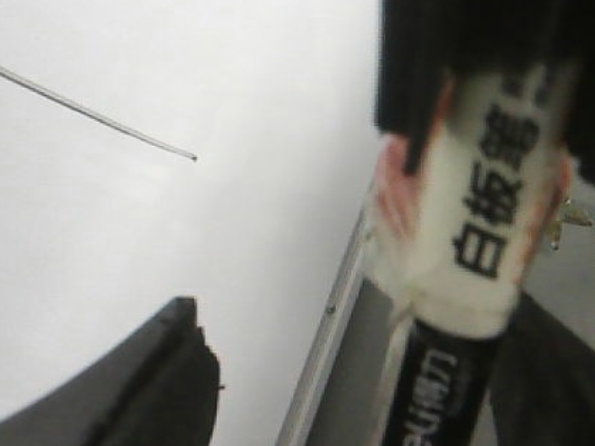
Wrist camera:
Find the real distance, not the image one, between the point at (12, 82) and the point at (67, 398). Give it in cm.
21.5 cm
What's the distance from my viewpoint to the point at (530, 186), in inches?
3.1 in
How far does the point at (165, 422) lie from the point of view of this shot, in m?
0.097 m
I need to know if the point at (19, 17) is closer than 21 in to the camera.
yes
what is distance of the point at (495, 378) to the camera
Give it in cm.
11.0 cm
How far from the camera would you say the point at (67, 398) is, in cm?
9.0 cm
